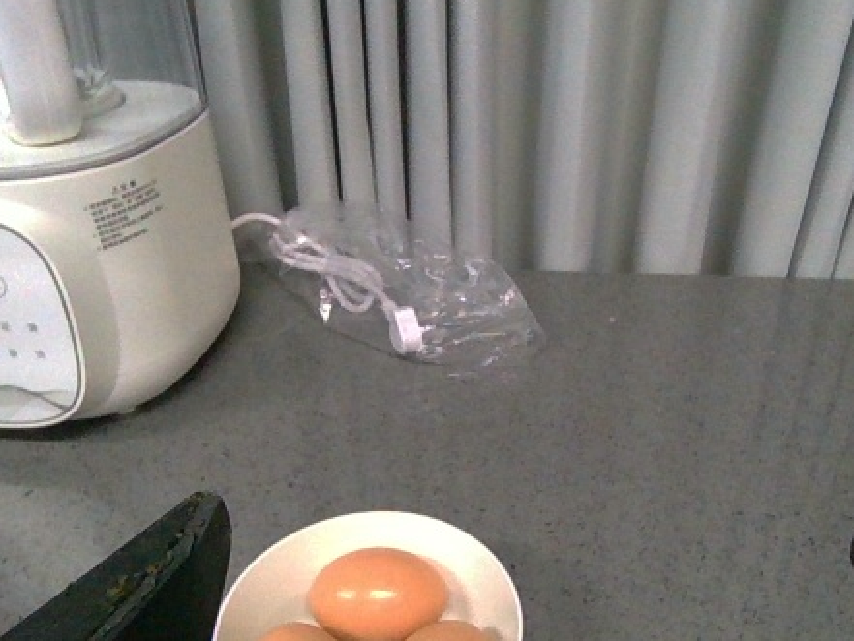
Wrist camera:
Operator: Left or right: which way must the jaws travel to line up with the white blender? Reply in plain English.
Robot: Compared with the jaws, the white blender is off to the left.
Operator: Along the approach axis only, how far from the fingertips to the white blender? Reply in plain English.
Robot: Along the gripper's pointing direction, the white blender lies ahead of the fingertips by 282 millimetres.
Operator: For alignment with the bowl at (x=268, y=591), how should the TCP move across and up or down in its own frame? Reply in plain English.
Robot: Aligning the claw with the bowl at (x=268, y=591) in the tool frame takes 91 millimetres left and 180 millimetres down.
